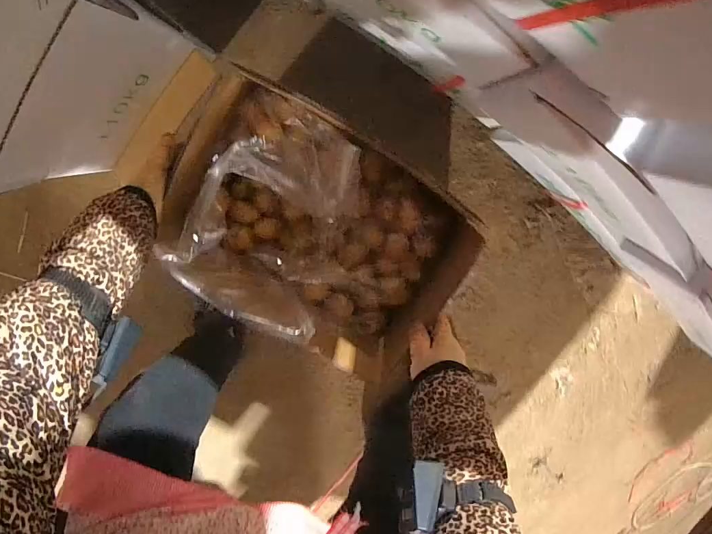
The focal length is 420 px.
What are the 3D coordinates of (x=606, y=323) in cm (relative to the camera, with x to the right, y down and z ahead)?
(58.2, 12.7, 84.5)

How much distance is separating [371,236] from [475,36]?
1.234 ft

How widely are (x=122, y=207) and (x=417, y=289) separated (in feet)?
1.391

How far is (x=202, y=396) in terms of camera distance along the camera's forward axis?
579 millimetres

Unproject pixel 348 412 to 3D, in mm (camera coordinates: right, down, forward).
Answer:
(-14, 327, 910)

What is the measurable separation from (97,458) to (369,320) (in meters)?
0.433

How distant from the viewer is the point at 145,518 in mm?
345

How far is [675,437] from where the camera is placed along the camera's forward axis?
975 millimetres

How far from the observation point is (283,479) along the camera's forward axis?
3.276 feet

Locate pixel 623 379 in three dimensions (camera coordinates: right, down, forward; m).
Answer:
(0.685, 0.278, 0.887)

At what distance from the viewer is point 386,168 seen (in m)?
0.617

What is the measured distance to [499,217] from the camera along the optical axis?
2.551 ft

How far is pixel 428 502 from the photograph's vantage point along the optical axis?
325 millimetres

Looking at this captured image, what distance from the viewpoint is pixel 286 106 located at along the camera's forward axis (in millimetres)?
523

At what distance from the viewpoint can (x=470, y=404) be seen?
415 millimetres

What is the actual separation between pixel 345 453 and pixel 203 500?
1.909 feet
